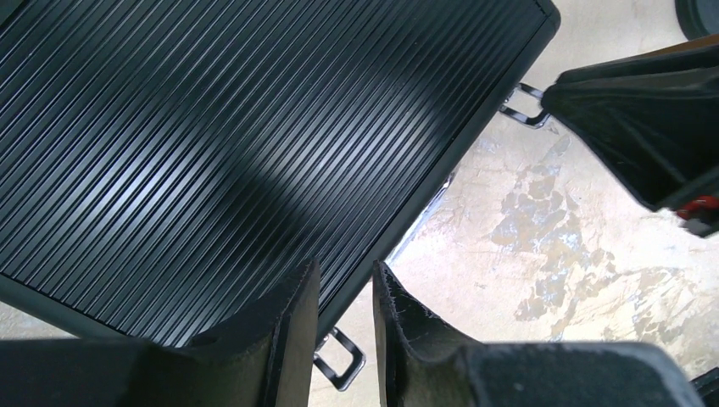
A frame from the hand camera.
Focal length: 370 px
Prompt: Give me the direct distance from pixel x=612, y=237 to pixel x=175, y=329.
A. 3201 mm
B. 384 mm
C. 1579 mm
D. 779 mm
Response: B. 384 mm

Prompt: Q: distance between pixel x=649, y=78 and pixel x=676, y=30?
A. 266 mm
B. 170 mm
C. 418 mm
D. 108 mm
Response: A. 266 mm

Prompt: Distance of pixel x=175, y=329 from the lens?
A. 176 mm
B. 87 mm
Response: A. 176 mm

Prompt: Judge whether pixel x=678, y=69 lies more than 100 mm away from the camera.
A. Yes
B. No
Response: A. Yes

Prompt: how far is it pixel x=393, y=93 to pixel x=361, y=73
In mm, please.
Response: 20 mm

